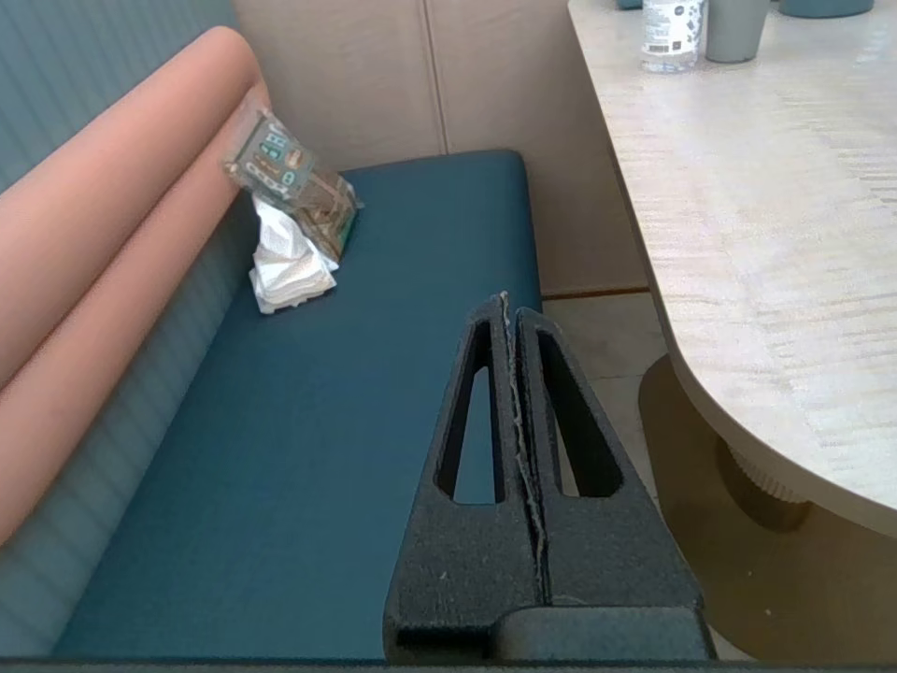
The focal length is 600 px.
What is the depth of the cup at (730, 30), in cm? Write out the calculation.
True span ~ 6.3 cm
Edge pixels: (707, 30), (761, 32)
Span in the image = sqrt((761 - 707)**2 + (32 - 30)**2) = 54 px
Depth = focal length * true span / span in the image = 600 * 6.3 / 54 = 70.0 cm
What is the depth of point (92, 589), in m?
0.66
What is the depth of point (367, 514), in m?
0.69
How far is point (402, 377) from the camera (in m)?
0.86
